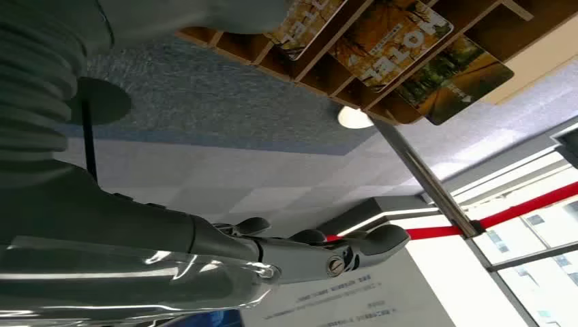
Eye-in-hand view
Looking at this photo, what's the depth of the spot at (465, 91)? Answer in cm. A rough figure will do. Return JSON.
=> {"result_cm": 19}
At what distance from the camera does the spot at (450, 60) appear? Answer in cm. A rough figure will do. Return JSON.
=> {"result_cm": 20}
